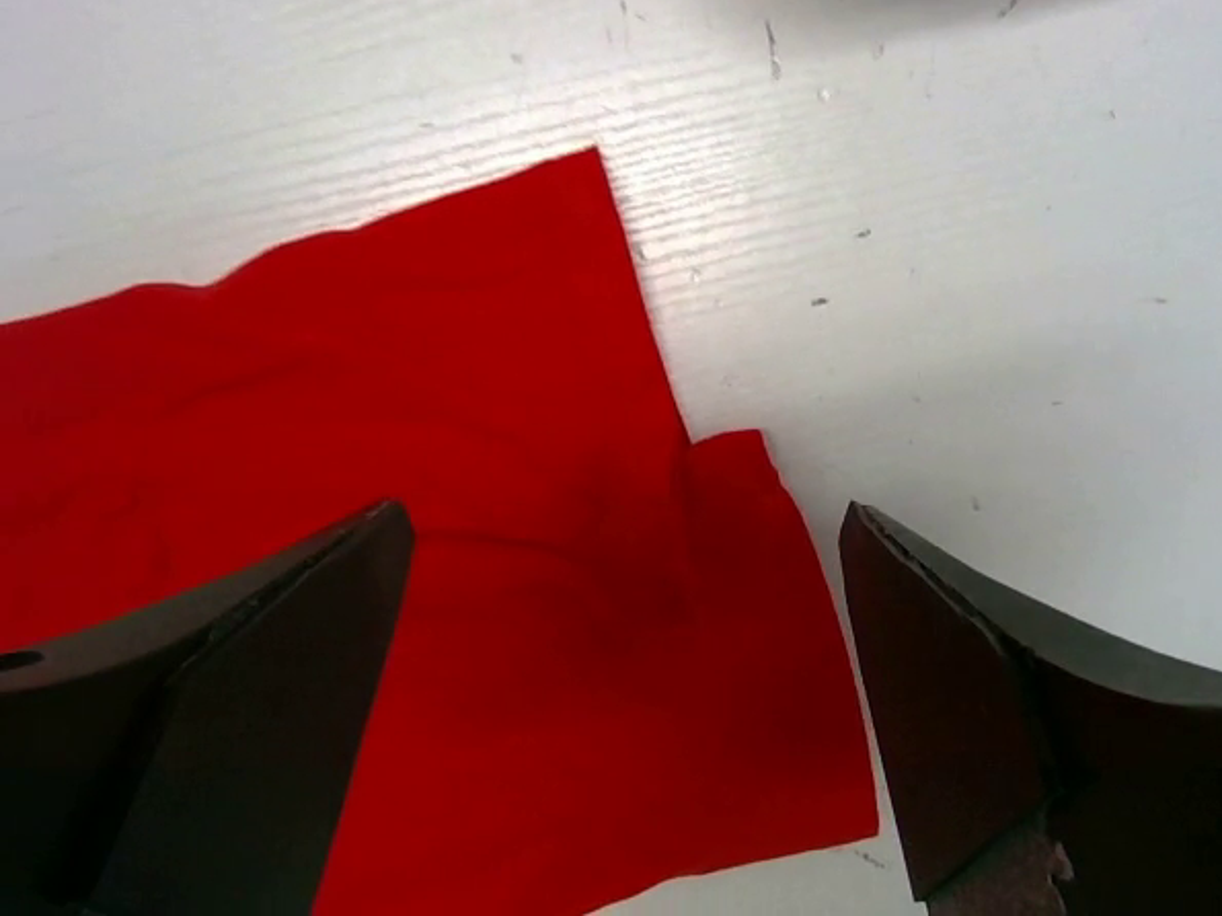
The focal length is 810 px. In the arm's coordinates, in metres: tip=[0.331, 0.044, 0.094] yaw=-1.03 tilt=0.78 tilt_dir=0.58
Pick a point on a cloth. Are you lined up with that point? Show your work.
Cloth: at (619, 711)
Where the gripper would land, going straight down: (647, 462)
Gap right in the picture ≈ -0.008 m
Gap up in the picture ≈ -0.075 m
Picture right, in the arm's axes = (cos(yaw), sin(yaw)) = (cos(-1.03), sin(-1.03)) = (0.515, -0.857)
Picture up, in the arm's axes = (-sin(yaw), cos(yaw)) = (0.857, 0.515)
Move = gap right × picture right + gap up × picture up = -0.008 × (0.515, -0.857) + (-0.075) × (0.857, 0.515) = (-0.068, -0.032) m
Target = tip + move = (0.331, 0.044) + (-0.068, -0.032) = (0.263, 0.012) m
Distance to move = √((-0.068)² + (-0.032)²) = 0.075 m
Lined up (within 0.02 m)? 0.075 ≥ 0.02, so no
